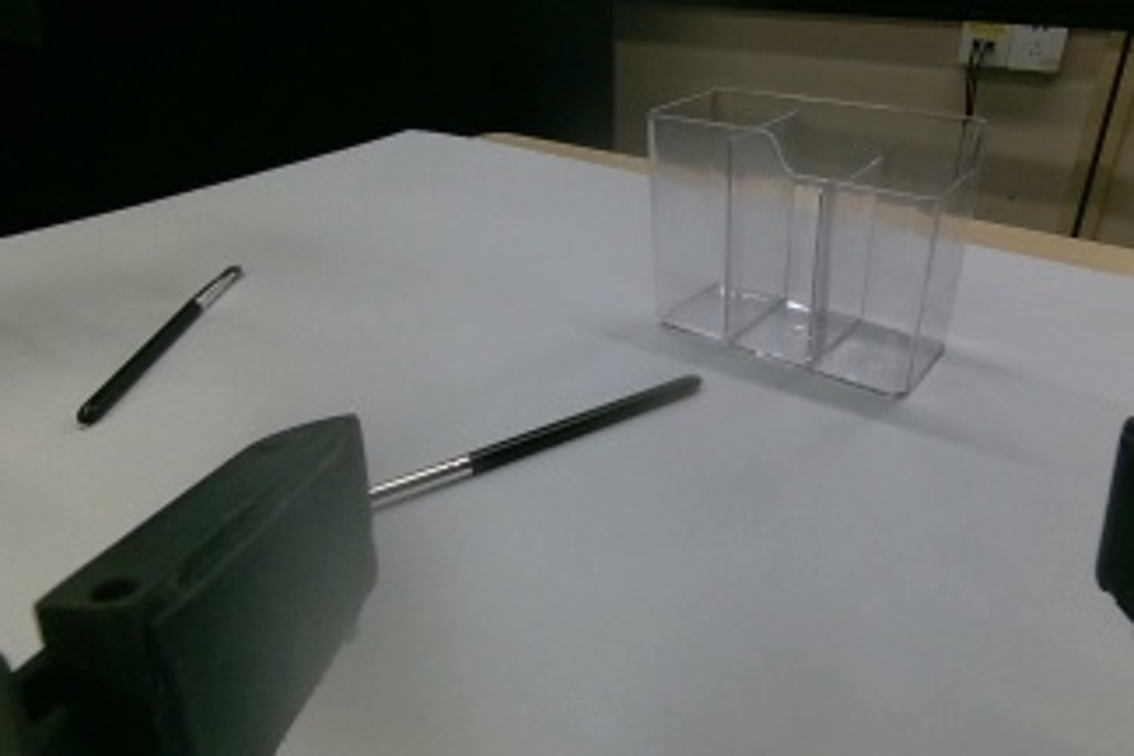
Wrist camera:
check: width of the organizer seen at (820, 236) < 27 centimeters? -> Yes.
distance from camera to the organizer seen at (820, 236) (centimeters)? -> 29.5
